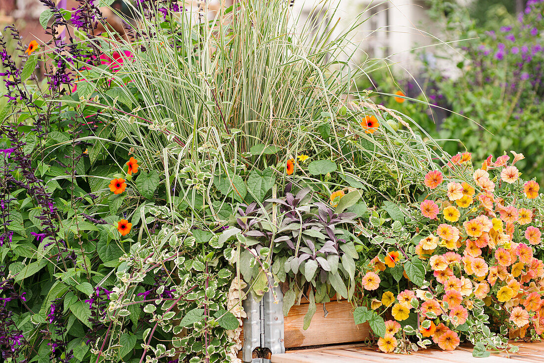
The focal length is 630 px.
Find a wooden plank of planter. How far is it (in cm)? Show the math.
Position in the image: (324, 325)
Opposite edges: (283, 329), (367, 324)
Span in pixels = sqrt((367 - 283)^2 + (329 - 324)^2) = 84 px
True span: about 15.0 cm
Distance = focal length * true span / span in pixels = 630 * 15.0 / 84 = 112.5 cm
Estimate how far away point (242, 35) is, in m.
1.255
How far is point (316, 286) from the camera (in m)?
1.090
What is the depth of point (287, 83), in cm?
127.7
